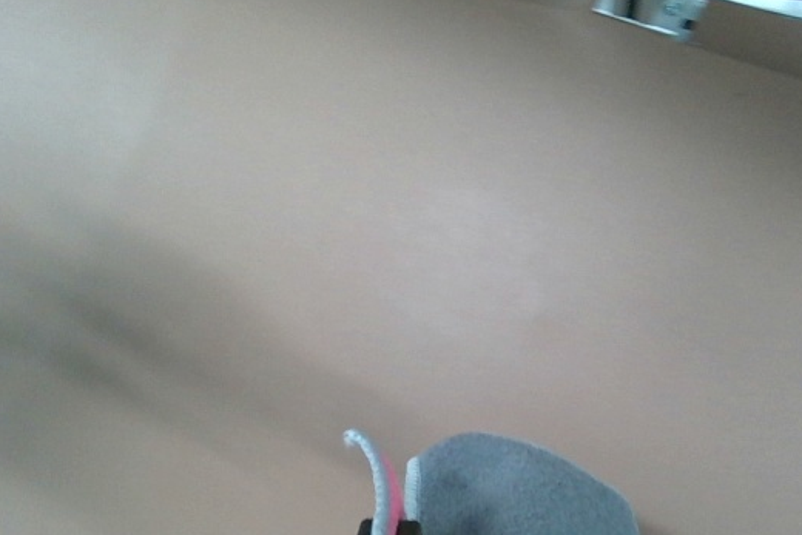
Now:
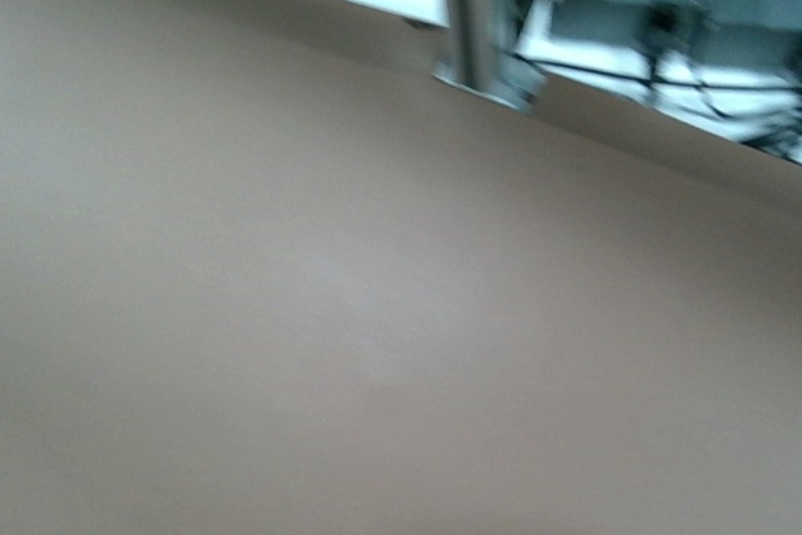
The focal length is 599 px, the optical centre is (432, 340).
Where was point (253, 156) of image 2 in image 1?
[413, 96]
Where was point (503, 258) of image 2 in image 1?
[661, 188]
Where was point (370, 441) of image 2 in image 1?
[529, 365]
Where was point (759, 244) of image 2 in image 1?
out of view
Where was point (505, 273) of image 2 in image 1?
[663, 203]
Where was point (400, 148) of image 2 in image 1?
[557, 83]
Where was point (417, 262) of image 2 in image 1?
[574, 194]
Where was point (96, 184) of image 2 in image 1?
[267, 128]
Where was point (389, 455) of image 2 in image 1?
[547, 378]
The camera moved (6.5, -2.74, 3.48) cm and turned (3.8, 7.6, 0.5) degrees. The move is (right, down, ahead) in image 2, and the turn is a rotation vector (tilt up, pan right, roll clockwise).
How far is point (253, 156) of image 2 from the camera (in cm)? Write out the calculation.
Match in image 1: (413, 96)
Lens distortion: small
With the camera's turn undone = (413, 96) rotated by (-3.8, -7.6, -0.5) degrees = (332, 139)
Parallax in x = 332 - 253 = 79 px
Pixels from centre = 332 - 432 = -100 px
Depth = (focal length × move right - pixels from centre × move ahead) / parallax = (599 × 6.5 - (-100) × 3.48) / 79 = (3893.5 - (-348)) / 79 = 4241.5 / 79 = 53.7 cm
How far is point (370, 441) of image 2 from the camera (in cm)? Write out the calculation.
Match in image 1: (529, 365)
Lens distortion: small
With the camera's turn undone = (529, 365) rotated by (-3.8, -7.6, -0.5) degrees = (449, 404)
Parallax in x = 449 - 370 = 79 px
Pixels from centre = 449 - 432 = 17 px
Depth = (focal length × move right - pixels from centre × move ahead) / parallax = (599 × 6.5 - 17 × 3.48) / 79 = (3893.5 - 59.16) / 79 = 3834.34 / 79 = 48.5 cm
